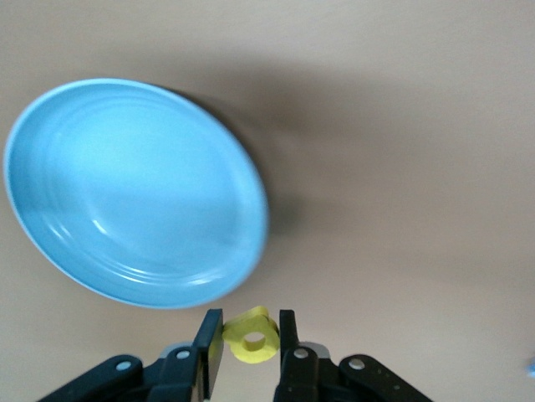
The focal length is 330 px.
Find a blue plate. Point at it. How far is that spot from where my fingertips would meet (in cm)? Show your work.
Where the fingertips would meet: at (249, 327), depth ≈ 16.4 cm
Blue plate: at (135, 190), depth ≈ 26.2 cm
Forward = object depth - fingertip depth = 26.2 - 16.4 = 9.8 cm
Right of the fingertips ≈ -9.9 cm
Down from the fingertips ≈ -7.4 cm
Total distance = sqrt(forward^2 + right^2 + down^2) = sqrt(9.8^2 + (-9.9)^2 + (-7.4)^2) = 15.8 cm
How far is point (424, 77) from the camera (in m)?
0.215
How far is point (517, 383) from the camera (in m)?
0.355
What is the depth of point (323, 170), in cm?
25.0
